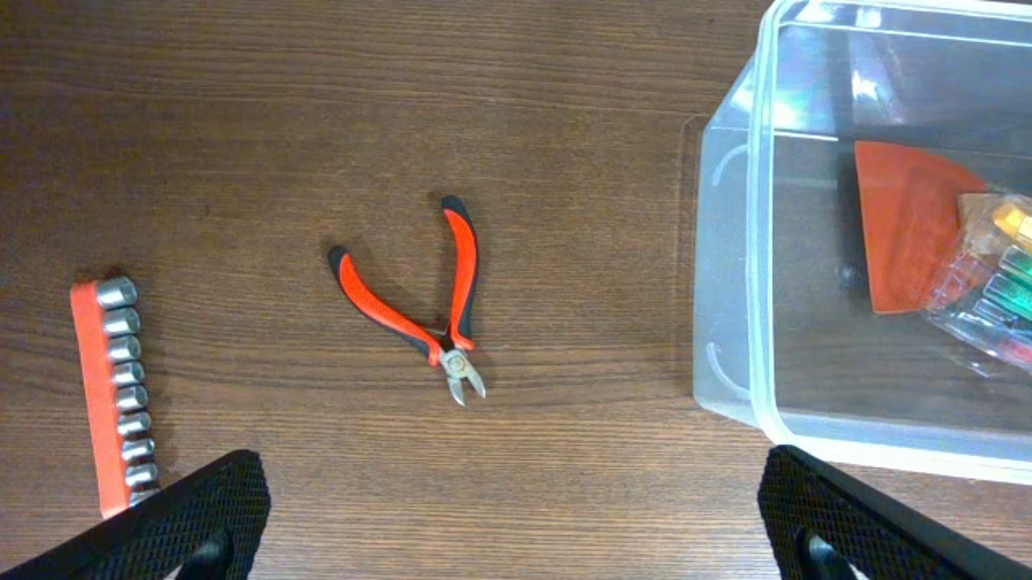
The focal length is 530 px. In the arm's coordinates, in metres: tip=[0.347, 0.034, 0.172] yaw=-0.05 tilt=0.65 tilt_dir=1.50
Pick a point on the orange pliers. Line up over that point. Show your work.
Orange pliers: pixel (442, 352)
Spot straight below the gripper: (511, 422)
Offset right in the image ~ -0.036 m
Offset up in the image ~ 0.035 m
Image right, in the arm's axes = (cos(yaw), sin(yaw)) = (cos(-0.05), sin(-0.05)) = (0.999, -0.050)
Image up, in the arm's axes = (-sin(yaw), cos(yaw)) = (0.050, 0.999)
Move = offset right * image right + offset up * image up = -0.036 * (0.999, -0.050) + 0.035 * (0.050, 0.999) = (-0.034, 0.037) m
New position = tip + move = (0.347, 0.034) + (-0.034, 0.037) = (0.313, 0.071) m
Distance to move = sqrt((-0.034)**2 + 0.037**2) = 0.050 m
Lined up already (within 0.02 m)? 0.050 >= 0.02, so no
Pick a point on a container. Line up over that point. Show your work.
Container: pixel (861, 387)
Spot straight below the gripper: (511, 422)
Offset right in the image ~ 0.190 m
Offset up in the image ~ 0.020 m
Image right, in the arm's axes = (cos(yaw), sin(yaw)) = (cos(-0.05), sin(-0.05)) = (0.999, -0.050)
Image up, in the arm's axes = (-sin(yaw), cos(yaw)) = (0.050, 0.999)
Move = offset right * image right + offset up * image up = 0.190 * (0.999, -0.050) + 0.020 * (0.050, 0.999) = (0.191, 0.010) m
New position = tip + move = (0.347, 0.034) + (0.191, 0.010) = (0.538, 0.044) m
Distance to move = sqrt(0.191**2 + 0.010**2) = 0.191 m
Lined up already (within 0.02 m)? 0.191 >= 0.02, so no
